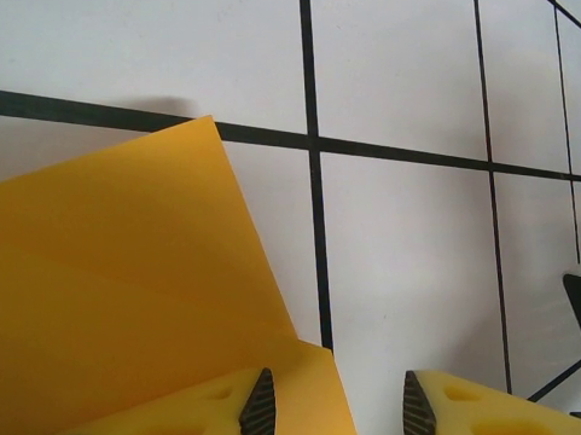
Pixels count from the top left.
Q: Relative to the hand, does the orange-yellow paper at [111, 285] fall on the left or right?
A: left
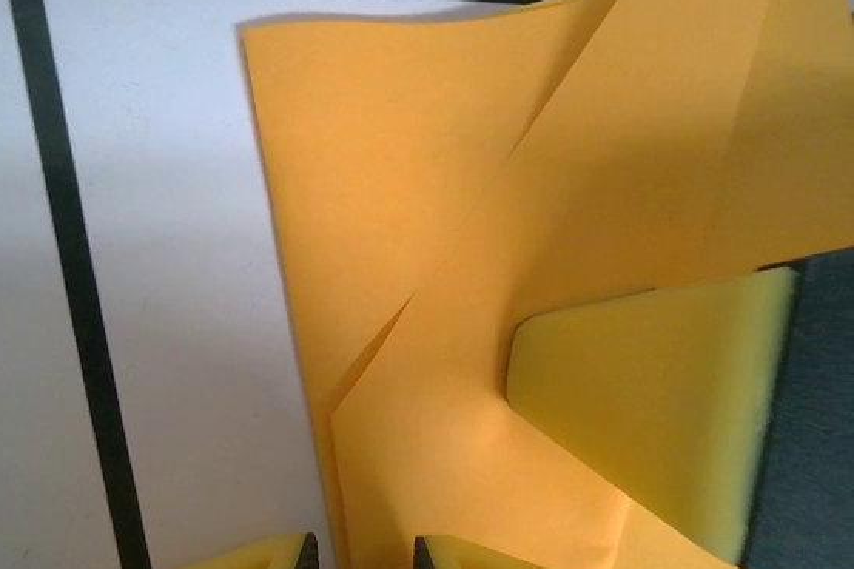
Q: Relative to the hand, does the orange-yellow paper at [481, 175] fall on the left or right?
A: right
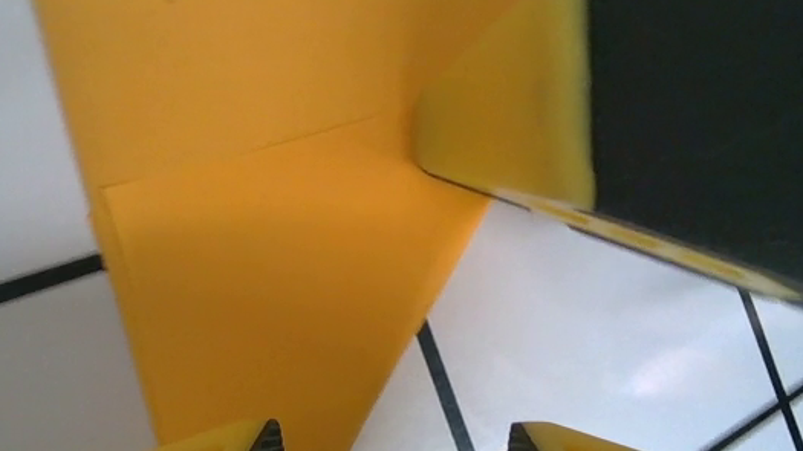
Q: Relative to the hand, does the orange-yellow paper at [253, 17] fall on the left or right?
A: left
